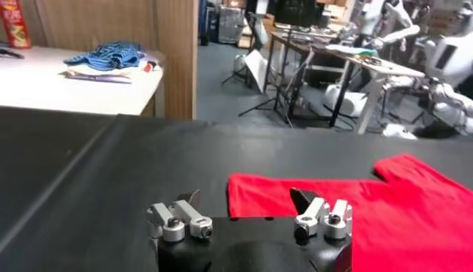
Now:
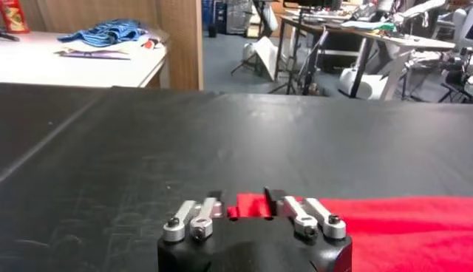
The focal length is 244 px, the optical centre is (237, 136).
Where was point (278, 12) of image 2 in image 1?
[268, 27]
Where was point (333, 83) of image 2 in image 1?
[319, 97]
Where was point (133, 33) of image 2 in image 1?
[134, 59]
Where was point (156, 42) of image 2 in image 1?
[154, 64]
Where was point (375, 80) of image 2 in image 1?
[356, 99]
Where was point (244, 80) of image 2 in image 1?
[234, 91]
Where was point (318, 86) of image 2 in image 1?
[304, 100]
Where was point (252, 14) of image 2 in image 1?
[244, 26]
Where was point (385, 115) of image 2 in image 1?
[352, 149]
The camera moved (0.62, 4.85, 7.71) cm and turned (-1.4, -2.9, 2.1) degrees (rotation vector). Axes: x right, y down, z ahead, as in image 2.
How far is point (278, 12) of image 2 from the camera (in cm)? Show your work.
In image 1: (268, 27)
Lens distortion: small
Corrected for the turn = (268, 27) rotated by (1.4, 2.9, -2.1) degrees = (277, 18)
Parallax in y = 18 - 12 = 6 px, too small to triangulate
Depth by eye ≈ 390.0 cm
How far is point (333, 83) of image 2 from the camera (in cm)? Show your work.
In image 1: (319, 97)
Lens distortion: small
Corrected for the turn = (319, 97) rotated by (1.4, 2.9, -2.1) degrees = (332, 87)
Parallax in y = 87 - 83 = 4 px, too small to triangulate
Depth by eye ≈ 319.7 cm
